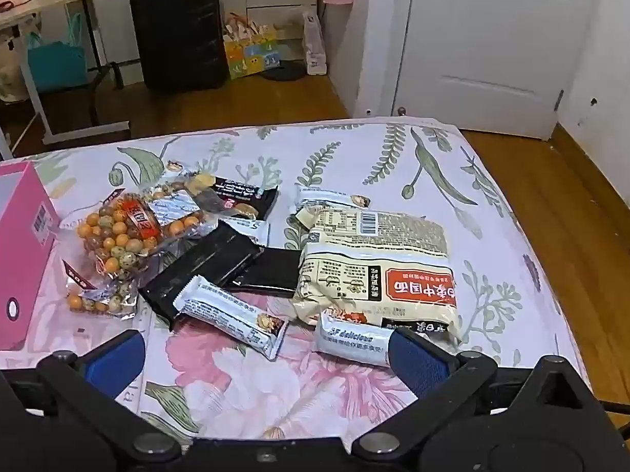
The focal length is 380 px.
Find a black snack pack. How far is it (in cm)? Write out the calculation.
Location: (224, 253)
Endpoints: (154, 310), (245, 236)
Size in pixels = √((245 - 154)² + (310 - 236)²) = 117 px
Physical size ≈ 12.0 cm
Distance = focal length × physical size / size in pixels = 380 × 12.0 / 117 = 39.0 cm
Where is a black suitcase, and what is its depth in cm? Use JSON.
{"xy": [175, 10], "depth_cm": 129.6}
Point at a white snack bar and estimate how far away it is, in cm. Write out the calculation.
Location: (204, 301)
Endpoints: (183, 288), (282, 342)
Size in pixels = √((282 - 183)² + (342 - 288)²) = 113 px
Physical size ≈ 10.3 cm
Distance = focal length × physical size / size in pixels = 380 × 10.3 / 113 = 34.6 cm
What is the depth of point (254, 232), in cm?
42.4
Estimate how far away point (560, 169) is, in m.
1.279
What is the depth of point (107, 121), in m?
1.476
